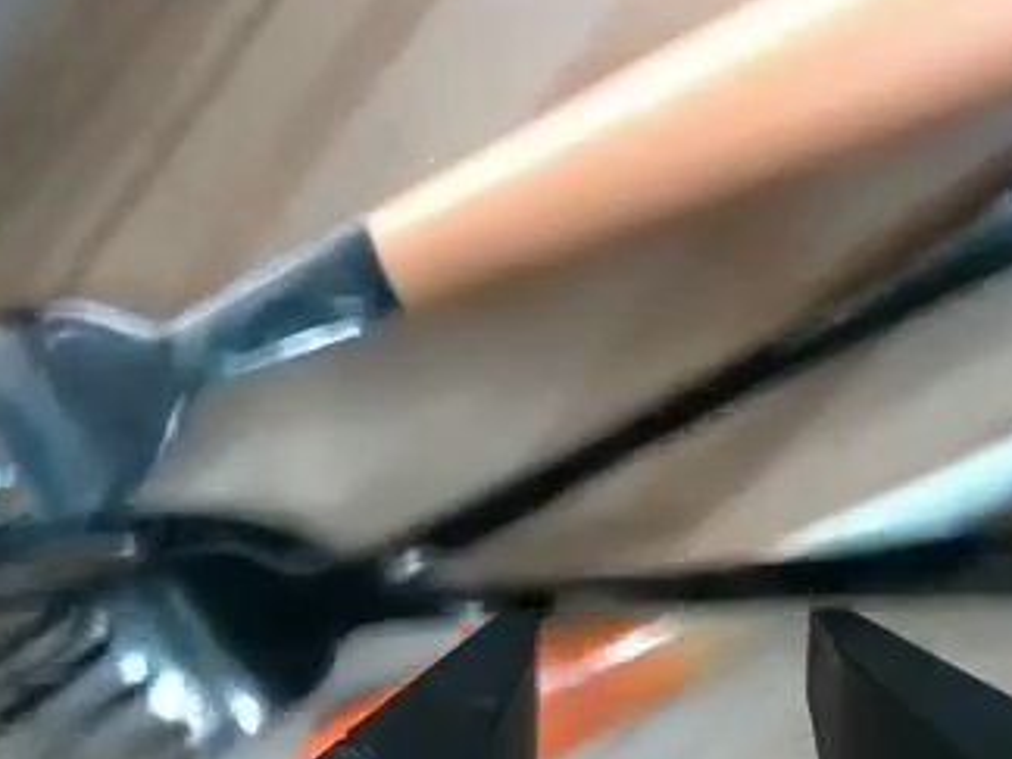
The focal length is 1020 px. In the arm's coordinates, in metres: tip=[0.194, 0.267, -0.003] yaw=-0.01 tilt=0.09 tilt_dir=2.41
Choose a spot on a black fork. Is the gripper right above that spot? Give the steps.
Black fork: pixel (838, 576)
Going straight down, the gripper lands at: (682, 630)
Offset right in the picture ≈ 0.017 m
Offset up in the picture ≈ 0.008 m
Picture right, in the arm's axes = (cos(yaw), sin(yaw)) = (cos(-0.01), sin(-0.01)) = (1.000, -0.010)
Picture up, in the arm's axes = (-sin(yaw), cos(yaw)) = (0.010, 1.000)
Move = offset right × picture right + offset up × picture up = 0.017 × (1.000, -0.010) + 0.008 × (0.010, 1.000) = (0.017, 0.008) m
Target = tip + move = (0.194, 0.267) + (0.017, 0.008) = (0.211, 0.275) m
Length of the move = √(0.017² + 0.008²) = 0.019 m
Lined up (within 0.02 m)? 0.019 < 0.02, so yes
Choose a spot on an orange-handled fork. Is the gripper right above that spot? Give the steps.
Orange-handled fork: pixel (616, 145)
Going straight down, the gripper lands at: (682, 630)
Offset right in the picture ≈ -0.008 m
Offset up in the picture ≈ 0.053 m
Picture right, in the arm's axes = (cos(yaw), sin(yaw)) = (cos(-0.01), sin(-0.01)) = (1.000, -0.010)
Picture up, in the arm's axes = (-sin(yaw), cos(yaw)) = (0.010, 1.000)
Move = offset right × picture right + offset up × picture up = -0.008 × (1.000, -0.010) + 0.053 × (0.010, 1.000) = (-0.007, 0.053) m
Target = tip + move = (0.194, 0.267) + (-0.007, 0.053) = (0.187, 0.320) m
Length of the move = √((-0.007)² + 0.053²) = 0.053 m
Lined up (within 0.02 m)? 0.053 ≥ 0.02, so no
